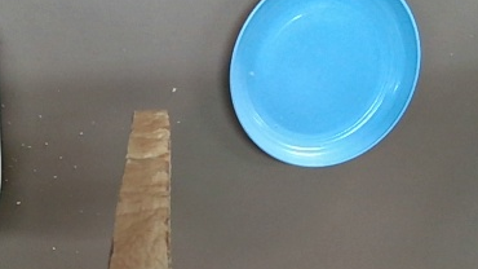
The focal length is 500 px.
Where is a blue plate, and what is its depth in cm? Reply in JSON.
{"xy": [327, 51], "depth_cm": 51.0}
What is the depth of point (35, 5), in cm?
46.0
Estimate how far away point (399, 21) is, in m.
0.496
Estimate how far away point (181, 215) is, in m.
0.557
